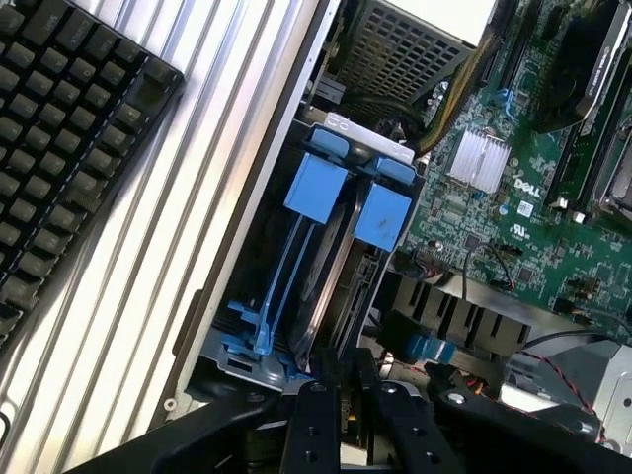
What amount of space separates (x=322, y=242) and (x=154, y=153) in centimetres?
19.1

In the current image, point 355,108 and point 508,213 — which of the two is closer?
point 355,108

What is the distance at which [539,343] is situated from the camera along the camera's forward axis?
1.031ft

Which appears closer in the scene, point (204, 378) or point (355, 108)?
point (204, 378)

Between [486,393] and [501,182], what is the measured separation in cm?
18.0

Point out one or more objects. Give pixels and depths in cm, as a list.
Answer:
- black keyboard (60, 128): 27.5 cm
- disk (326, 276): 18.4 cm
- finned silver heatsink (480, 159): 32.0 cm

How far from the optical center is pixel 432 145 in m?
0.248

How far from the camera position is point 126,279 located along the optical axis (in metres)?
0.318

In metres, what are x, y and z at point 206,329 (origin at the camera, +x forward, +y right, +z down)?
(0.156, -0.044, 0.035)

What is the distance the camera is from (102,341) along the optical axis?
1.042 feet

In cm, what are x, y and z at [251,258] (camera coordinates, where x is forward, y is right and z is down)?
(21.0, -3.5, 0.9)

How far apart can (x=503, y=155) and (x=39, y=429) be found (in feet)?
1.448

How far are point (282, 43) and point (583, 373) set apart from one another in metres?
0.348

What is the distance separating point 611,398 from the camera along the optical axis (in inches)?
10.36

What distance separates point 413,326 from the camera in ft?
0.697

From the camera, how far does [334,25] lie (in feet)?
0.604

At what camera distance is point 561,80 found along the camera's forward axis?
0.301 meters

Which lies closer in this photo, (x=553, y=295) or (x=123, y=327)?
(x=123, y=327)
